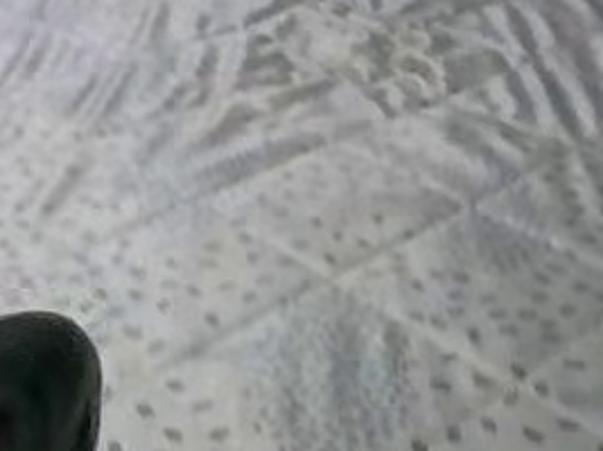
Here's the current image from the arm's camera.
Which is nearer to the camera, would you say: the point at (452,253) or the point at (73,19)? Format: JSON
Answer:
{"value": "point at (452,253)"}
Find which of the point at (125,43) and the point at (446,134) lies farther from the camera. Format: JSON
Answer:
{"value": "point at (125,43)"}
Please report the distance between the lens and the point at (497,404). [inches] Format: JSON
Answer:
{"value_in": 13.2}
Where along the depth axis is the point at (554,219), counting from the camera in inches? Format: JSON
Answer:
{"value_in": 17.6}
